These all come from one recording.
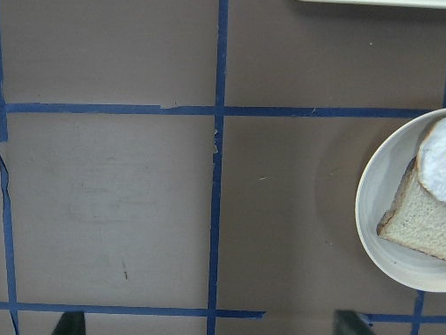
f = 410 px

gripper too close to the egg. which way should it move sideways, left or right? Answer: left
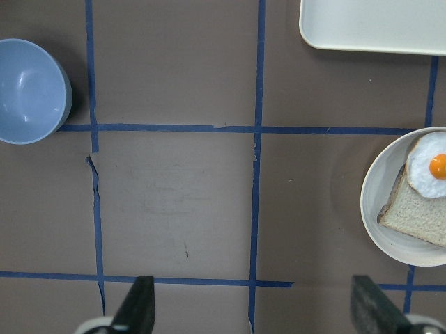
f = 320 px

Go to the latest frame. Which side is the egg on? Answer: right
